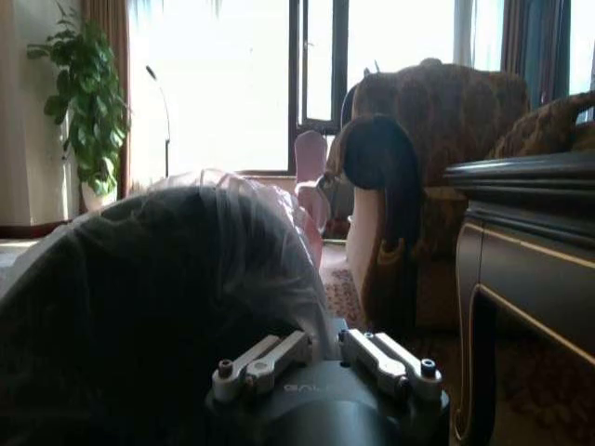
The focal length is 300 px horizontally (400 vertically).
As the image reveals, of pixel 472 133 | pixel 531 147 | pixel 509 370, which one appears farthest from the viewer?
pixel 472 133

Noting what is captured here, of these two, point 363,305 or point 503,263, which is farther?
point 363,305

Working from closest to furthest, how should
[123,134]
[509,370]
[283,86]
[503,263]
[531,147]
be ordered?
[503,263]
[509,370]
[531,147]
[123,134]
[283,86]

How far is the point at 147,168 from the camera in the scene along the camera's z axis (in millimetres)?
3785

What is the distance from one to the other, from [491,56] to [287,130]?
2.43m

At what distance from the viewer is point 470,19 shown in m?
3.45

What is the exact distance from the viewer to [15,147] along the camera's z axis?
2882 mm

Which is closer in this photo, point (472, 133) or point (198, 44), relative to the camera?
point (472, 133)

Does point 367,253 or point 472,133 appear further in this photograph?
point 472,133

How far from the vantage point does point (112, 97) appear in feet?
10.40

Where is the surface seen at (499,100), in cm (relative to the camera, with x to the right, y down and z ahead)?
(108.6, -52.6, 162.4)

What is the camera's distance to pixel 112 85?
3.21 metres

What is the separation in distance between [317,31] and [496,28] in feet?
6.67

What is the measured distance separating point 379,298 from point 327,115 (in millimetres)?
2878

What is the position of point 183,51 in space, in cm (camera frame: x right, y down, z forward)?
(-141.3, -163.5, 367.1)

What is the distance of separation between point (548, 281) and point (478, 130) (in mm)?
1341

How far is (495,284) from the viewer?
61.2cm

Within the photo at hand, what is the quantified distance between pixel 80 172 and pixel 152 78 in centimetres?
124.1

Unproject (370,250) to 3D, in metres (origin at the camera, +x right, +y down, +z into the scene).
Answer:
(0.287, 0.062, 1.222)

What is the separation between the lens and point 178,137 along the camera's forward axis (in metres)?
3.74

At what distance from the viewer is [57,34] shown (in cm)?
297.3

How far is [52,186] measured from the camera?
315.8 cm

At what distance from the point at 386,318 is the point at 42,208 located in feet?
11.50
